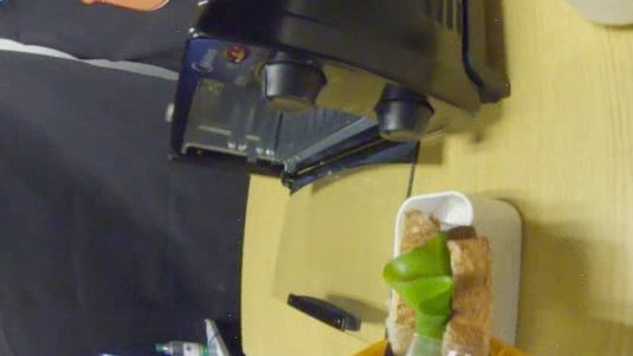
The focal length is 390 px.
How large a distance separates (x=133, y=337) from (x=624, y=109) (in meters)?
1.539

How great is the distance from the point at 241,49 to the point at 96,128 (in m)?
1.242

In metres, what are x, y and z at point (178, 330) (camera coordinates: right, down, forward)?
(-0.547, 0.609, 1.245)

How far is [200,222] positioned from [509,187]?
1.210 metres

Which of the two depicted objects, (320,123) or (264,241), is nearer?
(320,123)

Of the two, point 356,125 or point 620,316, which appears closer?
point 620,316

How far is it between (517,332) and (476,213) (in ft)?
0.303

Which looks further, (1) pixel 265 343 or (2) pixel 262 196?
(2) pixel 262 196

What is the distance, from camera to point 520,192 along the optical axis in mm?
211

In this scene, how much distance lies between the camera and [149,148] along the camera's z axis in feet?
4.107

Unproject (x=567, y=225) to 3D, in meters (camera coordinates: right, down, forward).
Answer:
(0.136, 0.029, 0.175)

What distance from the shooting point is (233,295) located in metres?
1.311

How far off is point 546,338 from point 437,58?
199mm

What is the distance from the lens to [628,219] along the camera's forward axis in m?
0.141

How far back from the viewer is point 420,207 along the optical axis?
0.233m

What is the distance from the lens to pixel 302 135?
1.499 feet

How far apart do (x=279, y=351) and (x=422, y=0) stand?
599mm

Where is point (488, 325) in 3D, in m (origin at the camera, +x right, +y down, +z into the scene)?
(0.054, 0.056, 0.108)

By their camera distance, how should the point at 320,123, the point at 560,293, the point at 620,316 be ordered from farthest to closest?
the point at 320,123 > the point at 560,293 > the point at 620,316

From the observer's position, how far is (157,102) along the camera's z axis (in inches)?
46.81

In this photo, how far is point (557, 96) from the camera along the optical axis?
19.6 cm

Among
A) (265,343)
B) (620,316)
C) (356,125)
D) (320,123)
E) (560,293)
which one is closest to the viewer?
(620,316)

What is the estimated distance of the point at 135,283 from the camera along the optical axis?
3.994 feet
